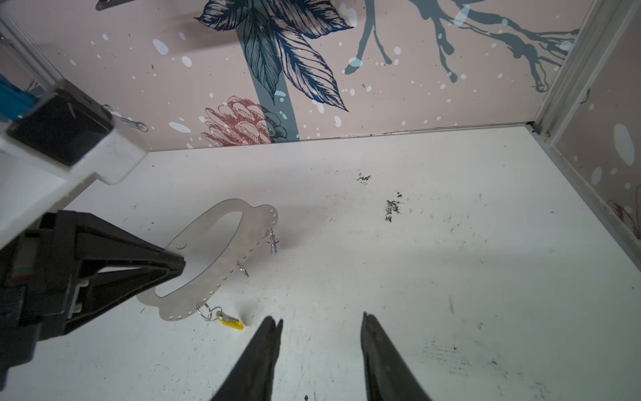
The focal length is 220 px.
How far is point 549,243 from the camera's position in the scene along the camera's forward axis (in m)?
0.312

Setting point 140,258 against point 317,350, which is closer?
point 140,258

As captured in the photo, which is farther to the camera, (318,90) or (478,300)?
(318,90)

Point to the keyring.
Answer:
(273, 242)

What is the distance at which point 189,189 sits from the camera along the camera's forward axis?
1.788ft

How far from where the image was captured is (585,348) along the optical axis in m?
0.235

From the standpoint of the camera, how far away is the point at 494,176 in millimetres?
404

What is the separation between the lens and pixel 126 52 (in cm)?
55.4

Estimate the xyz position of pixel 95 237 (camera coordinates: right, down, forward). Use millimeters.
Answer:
(-153, 26, 154)

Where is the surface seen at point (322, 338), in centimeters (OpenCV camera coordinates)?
(0.3, 16.7, 28.5)

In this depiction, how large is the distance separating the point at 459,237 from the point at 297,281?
0.253 m

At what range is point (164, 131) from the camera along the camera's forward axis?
698mm

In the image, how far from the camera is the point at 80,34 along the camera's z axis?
1.770 feet

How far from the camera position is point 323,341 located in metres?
0.283

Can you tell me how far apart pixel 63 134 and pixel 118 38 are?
2.100ft

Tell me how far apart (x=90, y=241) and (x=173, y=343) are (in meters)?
0.237

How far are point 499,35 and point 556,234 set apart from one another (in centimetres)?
34.5

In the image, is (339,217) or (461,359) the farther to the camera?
(339,217)

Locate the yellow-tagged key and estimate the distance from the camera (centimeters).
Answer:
(231, 321), 30.8 centimeters
